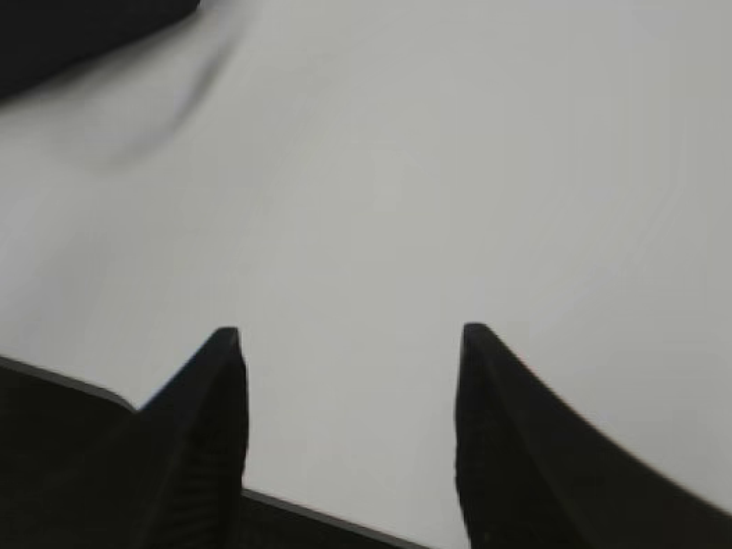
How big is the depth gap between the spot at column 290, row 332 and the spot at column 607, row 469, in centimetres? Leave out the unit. 28.4
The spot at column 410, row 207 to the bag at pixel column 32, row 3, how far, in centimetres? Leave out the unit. 25.6
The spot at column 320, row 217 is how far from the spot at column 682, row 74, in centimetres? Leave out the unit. 28.6
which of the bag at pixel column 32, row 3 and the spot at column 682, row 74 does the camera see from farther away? spot at column 682, row 74
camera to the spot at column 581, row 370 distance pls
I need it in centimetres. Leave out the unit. 36.1
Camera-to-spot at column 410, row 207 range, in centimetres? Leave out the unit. 41.0
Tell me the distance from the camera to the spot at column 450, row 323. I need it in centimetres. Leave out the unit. 37.0
